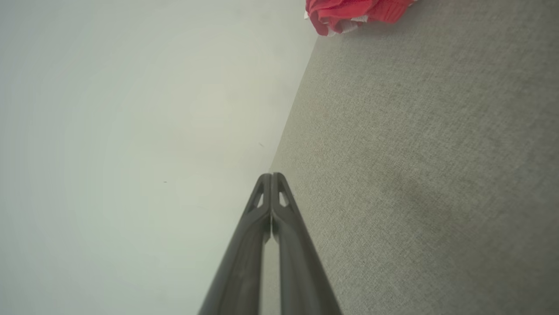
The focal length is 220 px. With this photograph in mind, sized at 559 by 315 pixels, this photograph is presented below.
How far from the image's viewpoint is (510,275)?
3.18 inches

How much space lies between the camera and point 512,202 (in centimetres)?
8.6

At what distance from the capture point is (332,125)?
223 mm

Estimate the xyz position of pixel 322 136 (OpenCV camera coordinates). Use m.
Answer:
(0.050, -0.023, 0.239)

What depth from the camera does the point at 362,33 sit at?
0.714ft

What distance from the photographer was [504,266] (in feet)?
0.27

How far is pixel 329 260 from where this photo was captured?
171 millimetres

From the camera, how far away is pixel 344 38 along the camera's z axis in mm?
253

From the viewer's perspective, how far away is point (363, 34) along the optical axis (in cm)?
21.5

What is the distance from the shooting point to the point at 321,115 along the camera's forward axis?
25.4cm
